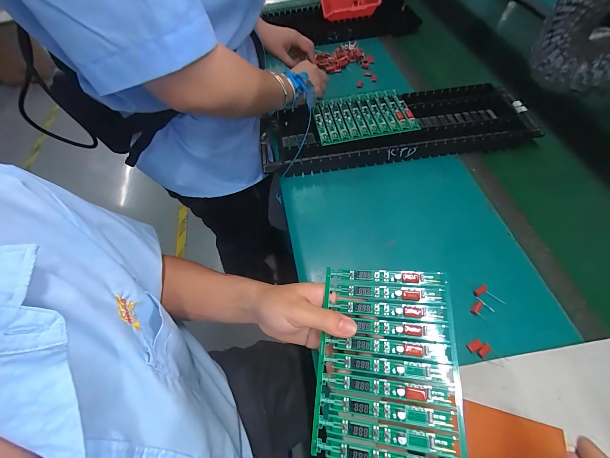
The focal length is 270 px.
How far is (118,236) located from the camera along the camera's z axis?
0.316 meters

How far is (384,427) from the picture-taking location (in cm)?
22.8

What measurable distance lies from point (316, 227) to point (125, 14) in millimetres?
313

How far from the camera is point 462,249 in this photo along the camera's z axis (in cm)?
36.7

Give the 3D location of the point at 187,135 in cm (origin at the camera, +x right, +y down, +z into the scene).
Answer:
(-16.7, -13.3, 38.7)

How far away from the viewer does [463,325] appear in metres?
0.320

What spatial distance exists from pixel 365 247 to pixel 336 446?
242 mm

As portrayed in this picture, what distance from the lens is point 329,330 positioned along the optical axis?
0.849ft

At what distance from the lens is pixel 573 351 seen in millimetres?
296

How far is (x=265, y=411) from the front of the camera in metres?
0.448

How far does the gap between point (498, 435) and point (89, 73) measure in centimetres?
50.1

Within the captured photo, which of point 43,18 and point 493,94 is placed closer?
point 43,18

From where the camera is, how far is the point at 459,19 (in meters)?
0.737

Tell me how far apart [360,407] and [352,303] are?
0.089m

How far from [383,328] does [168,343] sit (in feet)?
0.748

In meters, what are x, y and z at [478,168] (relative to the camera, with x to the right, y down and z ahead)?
(0.285, -0.099, 0.446)

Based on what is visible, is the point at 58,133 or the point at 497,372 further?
the point at 58,133

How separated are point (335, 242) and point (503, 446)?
284mm

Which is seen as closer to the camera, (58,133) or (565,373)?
(565,373)

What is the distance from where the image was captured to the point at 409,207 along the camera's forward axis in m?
0.399

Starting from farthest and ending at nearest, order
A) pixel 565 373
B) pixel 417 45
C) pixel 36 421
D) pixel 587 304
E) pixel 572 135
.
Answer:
pixel 417 45 → pixel 572 135 → pixel 587 304 → pixel 565 373 → pixel 36 421

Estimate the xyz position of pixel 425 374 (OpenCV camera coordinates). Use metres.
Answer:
(0.105, 0.127, 0.237)

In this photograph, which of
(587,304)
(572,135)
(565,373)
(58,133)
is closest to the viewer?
(565,373)
